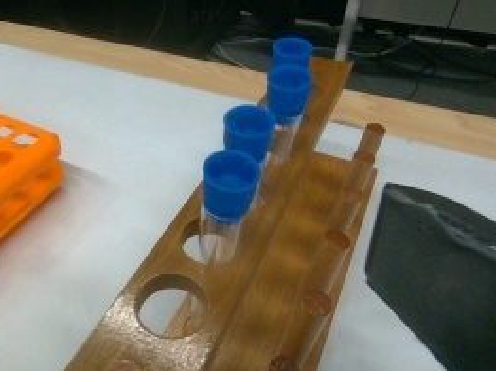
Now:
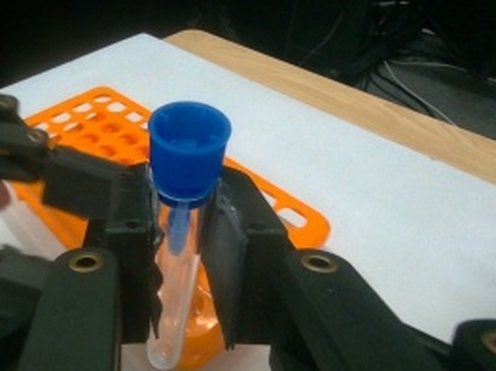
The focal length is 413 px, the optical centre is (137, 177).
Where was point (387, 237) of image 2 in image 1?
[137, 151]
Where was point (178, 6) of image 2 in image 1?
[15, 14]
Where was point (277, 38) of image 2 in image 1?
[115, 33]
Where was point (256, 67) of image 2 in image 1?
[51, 43]
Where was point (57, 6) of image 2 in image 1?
out of view
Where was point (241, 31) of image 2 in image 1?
[81, 31]
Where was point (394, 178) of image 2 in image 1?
[150, 106]
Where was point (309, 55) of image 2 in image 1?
[147, 45]
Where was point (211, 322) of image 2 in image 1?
out of view
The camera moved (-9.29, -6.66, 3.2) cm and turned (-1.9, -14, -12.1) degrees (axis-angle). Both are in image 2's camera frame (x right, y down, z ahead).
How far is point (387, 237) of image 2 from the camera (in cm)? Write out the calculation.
Same point in image 1: (137, 151)
Lens distortion: small
With the camera's turn undone = (137, 151) rotated by (1.9, 14, 12.1) degrees = (247, 148)
Disparity in x = 247 - 387 = -140 px
Pixels from centre = 247 - 137 = 110 px
Depth = (focal length * move right - pixels from centre * move ahead) / disparity = (413 * (-9.29) - 110 * 3.2) / (-140) = (-3836.77 - 352) / (-140) = -4188.77 / (-140) = 29.9 cm
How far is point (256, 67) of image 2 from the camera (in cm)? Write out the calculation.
Same point in image 1: (51, 43)
Lens distortion: small
With the camera's turn undone = (51, 43) rotated by (1.9, 14, 12.1) degrees = (183, 25)
Disparity in x = 183 - 256 = -73 px
Pixels from centre = 183 - 137 = 46 px
Depth = (focal length * move right - pixels from centre * move ahead) / disparity = (413 * (-9.29) - 46 * 3.2) / (-73) = (-3836.77 - 147.2) / (-73) = -3983.97 / (-73) = 54.6 cm
